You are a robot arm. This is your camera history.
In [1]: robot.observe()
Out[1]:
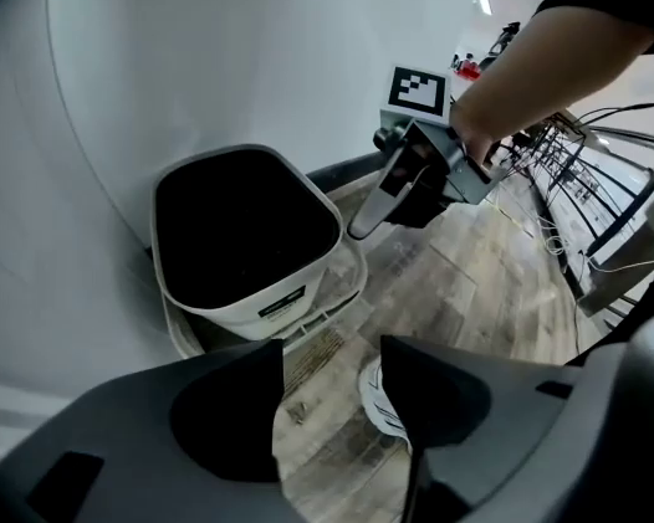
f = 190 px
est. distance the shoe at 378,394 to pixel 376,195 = 11.5 inches.
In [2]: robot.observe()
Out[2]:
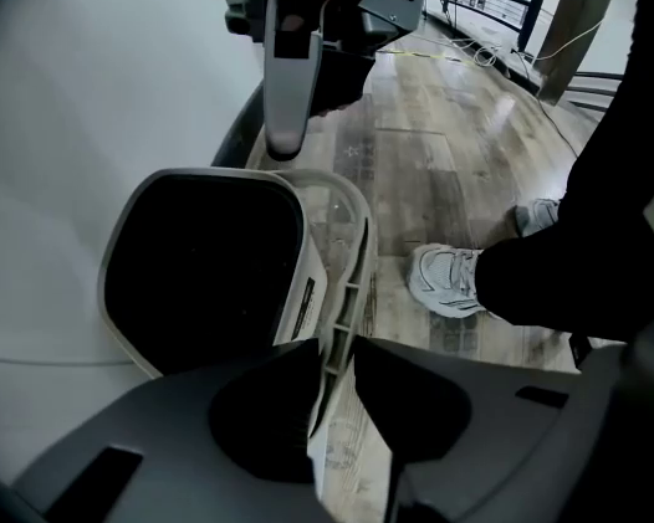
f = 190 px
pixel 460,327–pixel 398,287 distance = 5.4 inches.
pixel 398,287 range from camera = 12.7 inches.
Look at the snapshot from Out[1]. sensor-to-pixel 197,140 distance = 9.2 inches.
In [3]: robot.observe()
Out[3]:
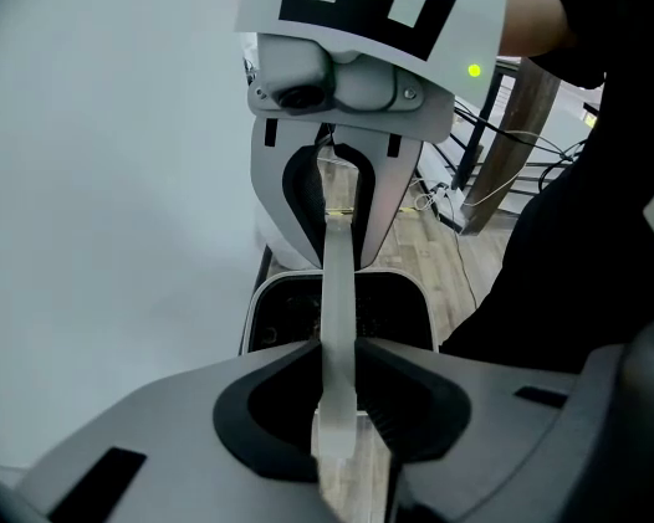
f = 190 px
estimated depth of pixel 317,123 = 3.0 inches.
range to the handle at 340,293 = 4.7 inches.
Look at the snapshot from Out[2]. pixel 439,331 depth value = 11.4 inches.
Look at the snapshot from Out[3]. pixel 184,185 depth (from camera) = 16.8 inches.
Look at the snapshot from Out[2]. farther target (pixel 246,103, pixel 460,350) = Pixel 246,103.
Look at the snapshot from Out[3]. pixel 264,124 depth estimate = 3.1 inches.
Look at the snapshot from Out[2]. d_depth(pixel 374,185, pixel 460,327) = 3.9 inches.
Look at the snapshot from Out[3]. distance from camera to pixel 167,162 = 13.9 inches.
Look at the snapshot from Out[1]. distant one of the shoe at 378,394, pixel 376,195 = The shoe at 378,394.
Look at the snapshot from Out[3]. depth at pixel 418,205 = 50.2 inches.
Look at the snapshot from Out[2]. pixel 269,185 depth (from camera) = 6.1 inches.
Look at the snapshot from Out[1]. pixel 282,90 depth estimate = 10.5 inches.
